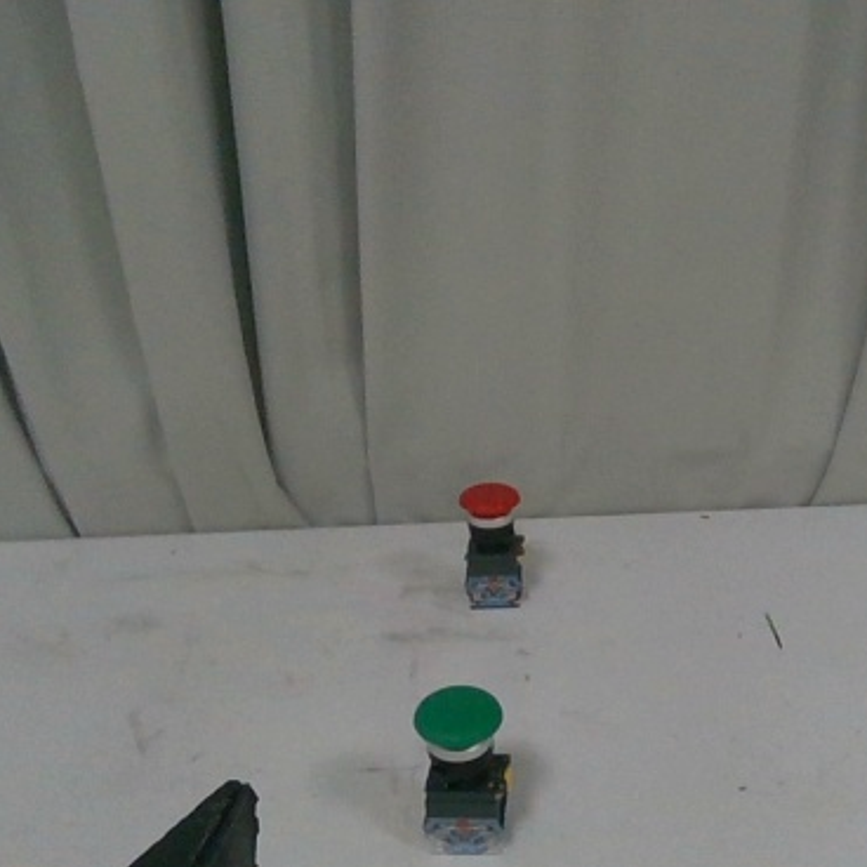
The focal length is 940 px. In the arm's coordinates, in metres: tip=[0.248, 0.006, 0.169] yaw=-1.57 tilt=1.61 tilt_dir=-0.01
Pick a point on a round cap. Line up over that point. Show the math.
Round cap: at (460, 717)
Spot straight below the gripper: below the picture
Error right in the picture ~ -0.042 m
Error up in the picture ~ 0.249 m
Picture right, in the arm's axes = (cos(yaw), sin(yaw)) = (cos(-1.57), sin(-1.57)) = (0.001, -1.000)
Picture up, in the arm's axes = (-sin(yaw), cos(yaw)) = (1.000, 0.001)
Move = error right * picture right + error up * picture up = -0.042 * (0.001, -1.000) + 0.249 * (1.000, 0.001) = (0.249, 0.042) m
New position = tip + move = (0.248, 0.006) + (0.249, 0.042) = (0.497, 0.048) m
Length of the move = sqrt(0.249**2 + 0.042**2) = 0.253 m
Already lined up (within 0.02 m)? 0.253 >= 0.02, so no
